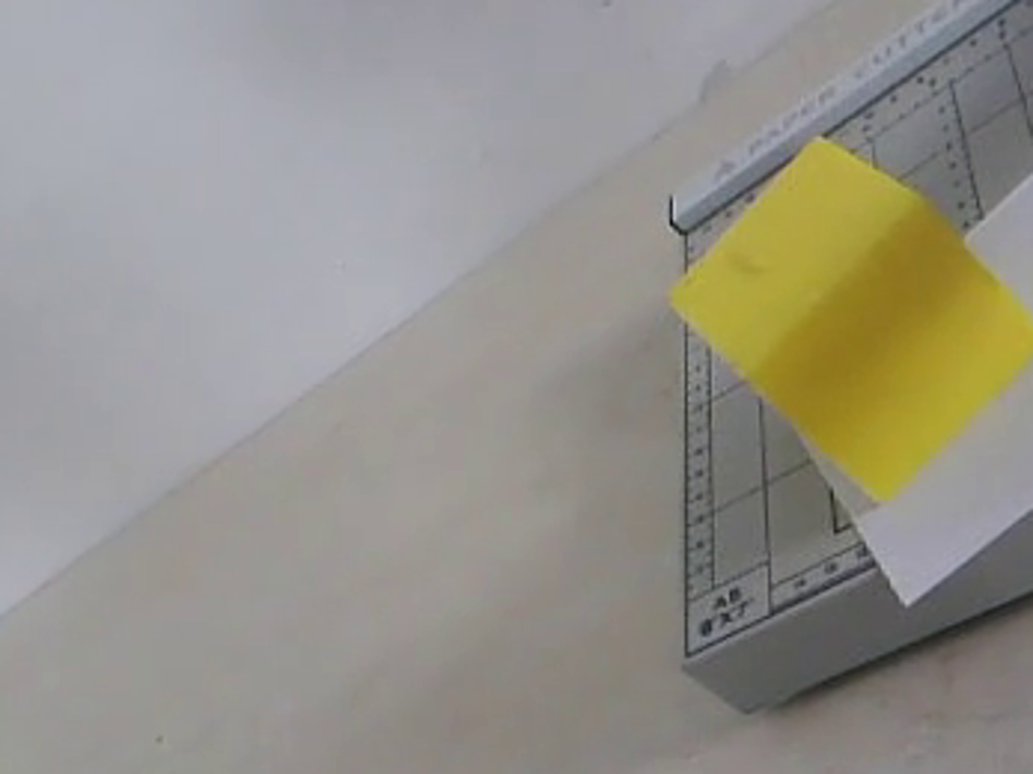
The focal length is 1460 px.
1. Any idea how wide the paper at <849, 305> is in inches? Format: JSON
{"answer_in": 3.2}
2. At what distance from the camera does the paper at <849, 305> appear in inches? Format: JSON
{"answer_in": 14.2}
